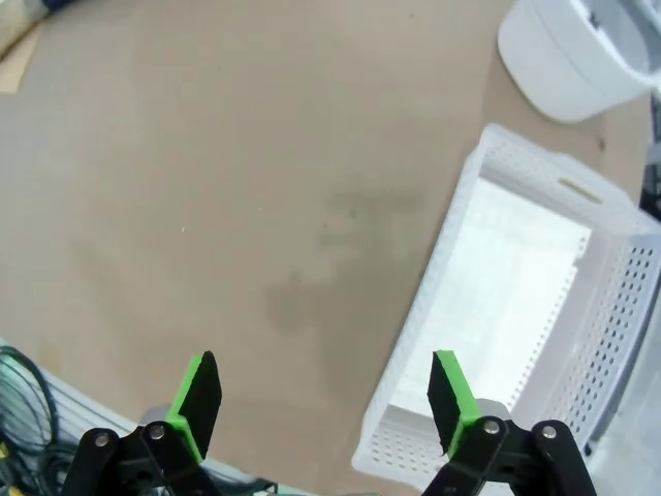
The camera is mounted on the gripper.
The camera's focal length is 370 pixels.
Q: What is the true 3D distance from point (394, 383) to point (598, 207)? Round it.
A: Roughly 24cm.
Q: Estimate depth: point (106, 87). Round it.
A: Roughly 33cm.
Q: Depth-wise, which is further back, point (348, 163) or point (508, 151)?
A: Point (348, 163).
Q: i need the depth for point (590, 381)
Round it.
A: Roughly 29cm.
